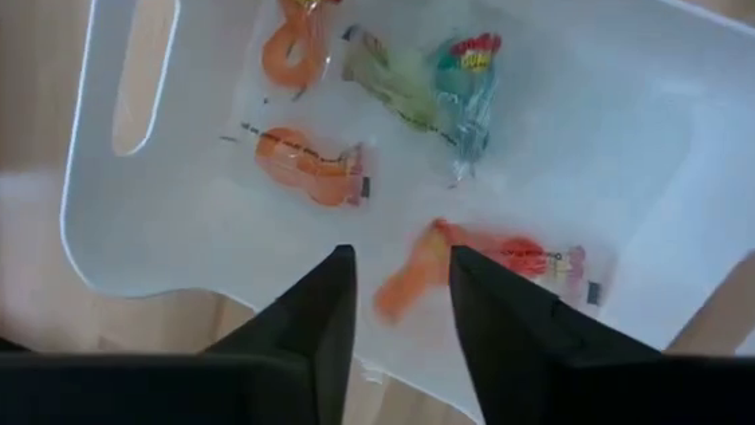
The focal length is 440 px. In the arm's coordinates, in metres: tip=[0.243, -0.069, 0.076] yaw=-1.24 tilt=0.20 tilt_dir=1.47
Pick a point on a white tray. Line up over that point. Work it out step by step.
White tray: at (683, 130)
Going straight down, the gripper lands at: (422, 182)
Error right in the picture ~ 0.097 m
Error up in the picture ~ 0.025 m
Picture right, in the arm's axes = (cos(yaw), sin(yaw)) = (cos(-1.24), sin(-1.24)) = (0.325, -0.946)
Picture up, in the arm's axes = (-sin(yaw), cos(yaw)) = (0.946, 0.325)
Move = error right * picture right + error up * picture up = 0.097 * (0.325, -0.946) + 0.025 * (0.946, 0.325) = (0.055, -0.084) m
Goal = tip + move = (0.243, -0.069) + (0.055, -0.084) = (0.298, -0.153) m
Distance to move = sqrt(0.055**2 + (-0.084)**2) = 0.100 m
Already lined up (within 0.02 m)? 0.100 >= 0.02, so no
